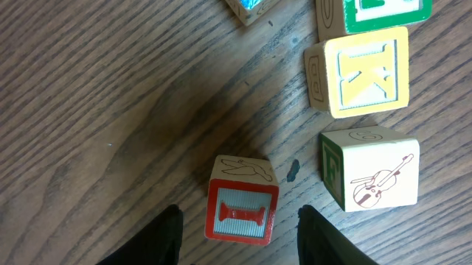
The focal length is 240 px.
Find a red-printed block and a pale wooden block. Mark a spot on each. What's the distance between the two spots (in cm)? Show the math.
Red-printed block: at (243, 191), depth ≈ 10.0 cm
Pale wooden block: at (371, 154), depth ≈ 9.6 cm
Offset across the image ≈ 5.4 cm
Depth offset = 10.0 - 9.6 = 0.4 cm
Distance = √(offset across the image² + depth offset²) = √(5.4² + 0.4²) = 5.4 cm
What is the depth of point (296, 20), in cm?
11.2
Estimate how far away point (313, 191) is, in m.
0.133
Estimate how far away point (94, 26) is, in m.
0.115
